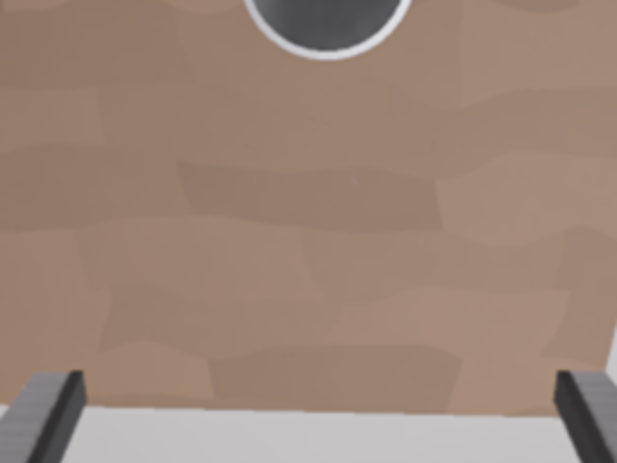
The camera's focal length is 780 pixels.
1. Work out how far the spot at pixel x=500, y=153 is from the camera's viewpoint.
46.9 cm.
2. The spot at pixel x=110, y=289 from the spot at pixel x=373, y=66, distance?
22.5 cm.
3. Tell which is farther away: the spot at pixel x=234, y=35 or the spot at pixel x=110, y=289.
The spot at pixel x=110, y=289.
